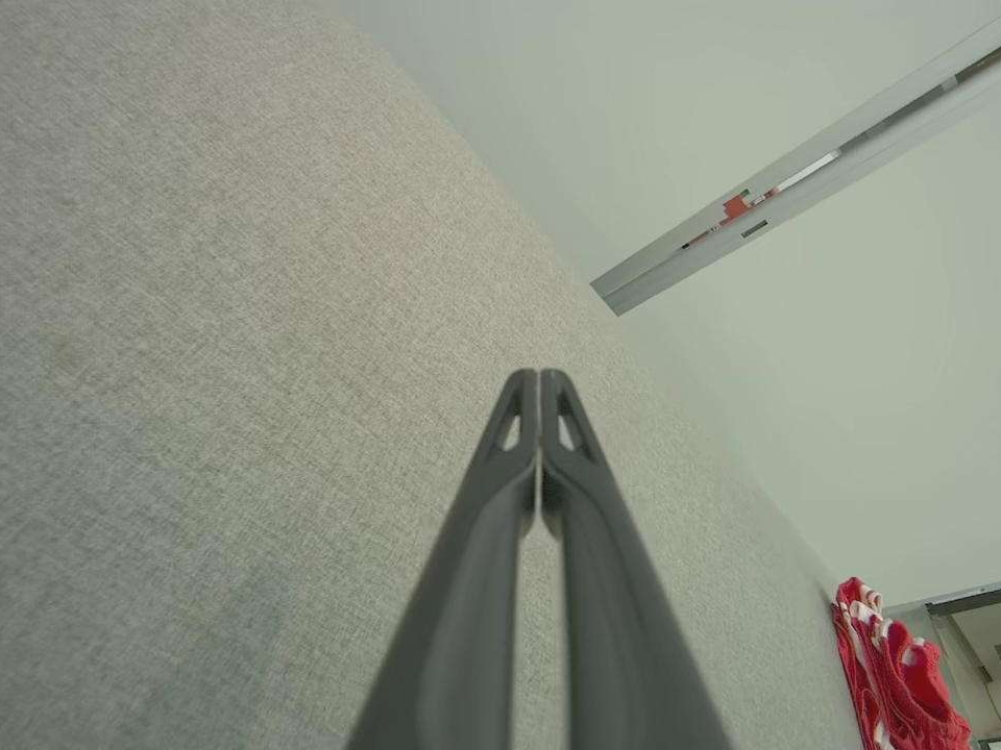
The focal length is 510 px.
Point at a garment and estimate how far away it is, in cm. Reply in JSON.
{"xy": [909, 720], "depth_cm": 43.5}
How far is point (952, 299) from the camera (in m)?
0.697
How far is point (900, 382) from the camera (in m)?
0.790
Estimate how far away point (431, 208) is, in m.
0.304
